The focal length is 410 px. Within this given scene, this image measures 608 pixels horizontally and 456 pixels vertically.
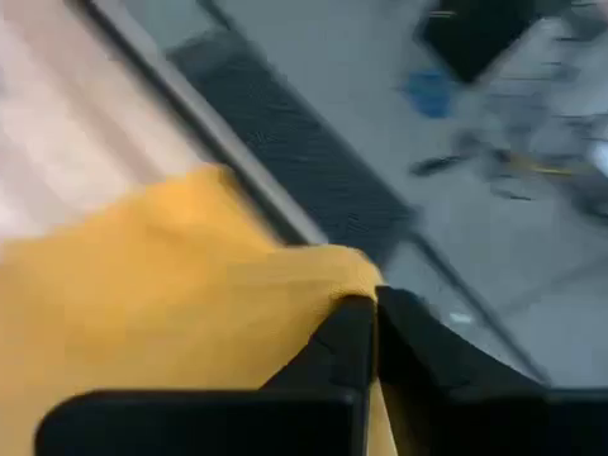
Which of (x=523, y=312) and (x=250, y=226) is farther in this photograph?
(x=523, y=312)

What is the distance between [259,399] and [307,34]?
211.5 centimetres

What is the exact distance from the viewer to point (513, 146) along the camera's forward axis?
2287 millimetres

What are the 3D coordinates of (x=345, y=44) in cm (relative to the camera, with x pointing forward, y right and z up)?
(202.2, 20.8, 91.3)

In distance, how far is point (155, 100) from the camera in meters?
0.481

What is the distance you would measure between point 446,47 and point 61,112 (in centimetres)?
230.2

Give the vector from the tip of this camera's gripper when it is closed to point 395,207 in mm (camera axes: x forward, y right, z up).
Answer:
(771, 184, 65)

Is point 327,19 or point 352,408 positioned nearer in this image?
point 352,408

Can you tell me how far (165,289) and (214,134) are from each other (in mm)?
189

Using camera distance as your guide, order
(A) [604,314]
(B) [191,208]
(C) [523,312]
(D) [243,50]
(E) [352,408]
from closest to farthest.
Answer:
(E) [352,408], (B) [191,208], (D) [243,50], (C) [523,312], (A) [604,314]

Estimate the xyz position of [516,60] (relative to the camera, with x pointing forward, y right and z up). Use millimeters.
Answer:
(2237, 1211, 958)

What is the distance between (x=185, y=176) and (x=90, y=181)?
0.092 meters

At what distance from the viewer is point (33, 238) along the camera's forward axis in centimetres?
37.2

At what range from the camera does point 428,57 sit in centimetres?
230.0

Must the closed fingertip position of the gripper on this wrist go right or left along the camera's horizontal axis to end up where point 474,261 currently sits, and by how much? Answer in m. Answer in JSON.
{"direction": "right", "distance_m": 0.752}

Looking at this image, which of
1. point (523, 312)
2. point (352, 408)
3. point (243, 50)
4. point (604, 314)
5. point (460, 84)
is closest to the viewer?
point (352, 408)

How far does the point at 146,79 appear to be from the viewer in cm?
48.5

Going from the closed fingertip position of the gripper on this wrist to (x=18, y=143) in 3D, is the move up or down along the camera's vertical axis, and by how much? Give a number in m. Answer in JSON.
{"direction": "up", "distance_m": 0.099}

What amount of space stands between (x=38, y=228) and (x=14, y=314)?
78mm

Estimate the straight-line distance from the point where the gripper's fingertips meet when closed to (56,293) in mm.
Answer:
343

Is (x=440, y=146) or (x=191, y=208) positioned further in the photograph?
(x=440, y=146)

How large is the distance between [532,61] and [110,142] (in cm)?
247.3

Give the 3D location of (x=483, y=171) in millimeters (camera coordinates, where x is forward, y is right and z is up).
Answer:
(2079, 944, 296)

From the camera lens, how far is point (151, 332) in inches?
14.50

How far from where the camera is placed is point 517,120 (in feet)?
7.895

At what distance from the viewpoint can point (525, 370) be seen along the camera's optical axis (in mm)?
1653

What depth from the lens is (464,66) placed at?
2.243 metres
